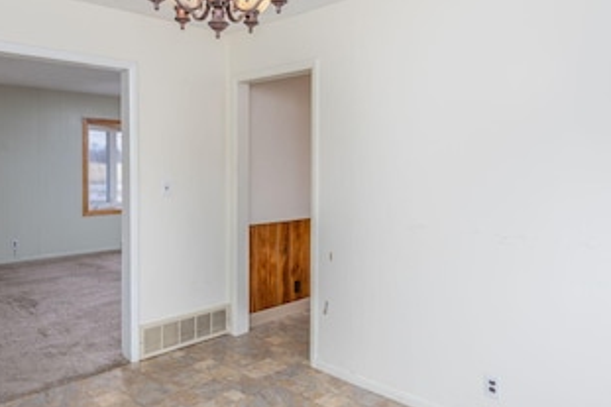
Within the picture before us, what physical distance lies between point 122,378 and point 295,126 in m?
2.50

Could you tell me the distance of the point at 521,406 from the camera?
2633 mm

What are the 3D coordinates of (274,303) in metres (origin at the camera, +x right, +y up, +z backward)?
(-0.30, -0.88, -4.62)

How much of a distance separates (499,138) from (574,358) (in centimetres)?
107

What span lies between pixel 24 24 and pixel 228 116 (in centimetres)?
162

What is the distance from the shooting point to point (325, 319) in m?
3.51

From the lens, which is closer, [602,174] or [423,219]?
[602,174]

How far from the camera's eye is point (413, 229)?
2.98m

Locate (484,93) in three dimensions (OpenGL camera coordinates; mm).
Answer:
(909, 575, -2638)

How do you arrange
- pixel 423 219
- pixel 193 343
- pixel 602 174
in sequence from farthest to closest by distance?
pixel 193 343 → pixel 423 219 → pixel 602 174

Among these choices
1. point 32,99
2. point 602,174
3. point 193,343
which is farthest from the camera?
point 32,99

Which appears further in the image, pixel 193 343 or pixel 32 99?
pixel 32 99

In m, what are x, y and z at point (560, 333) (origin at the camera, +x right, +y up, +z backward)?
(1.17, -0.59, -2.49)

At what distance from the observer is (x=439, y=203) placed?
9.39 feet

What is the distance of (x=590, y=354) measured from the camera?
2.41 m

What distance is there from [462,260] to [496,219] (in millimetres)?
293

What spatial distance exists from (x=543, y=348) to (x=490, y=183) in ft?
2.67

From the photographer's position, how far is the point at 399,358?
122 inches

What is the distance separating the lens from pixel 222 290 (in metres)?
4.15

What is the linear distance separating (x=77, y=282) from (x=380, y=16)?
15.1 feet

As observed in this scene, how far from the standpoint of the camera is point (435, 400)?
2.97 metres

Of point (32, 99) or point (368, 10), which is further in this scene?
point (32, 99)

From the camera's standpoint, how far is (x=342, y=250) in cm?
336
